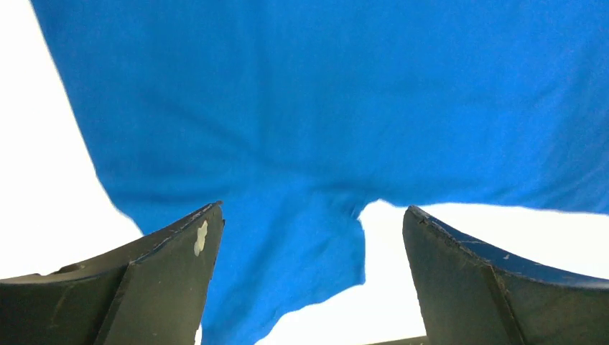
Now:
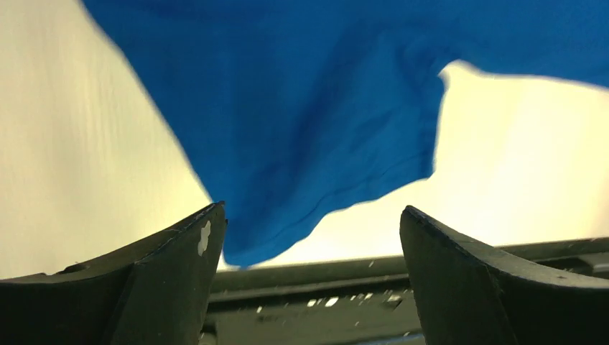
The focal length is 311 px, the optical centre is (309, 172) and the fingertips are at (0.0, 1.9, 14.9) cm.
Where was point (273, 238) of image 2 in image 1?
[239, 340]
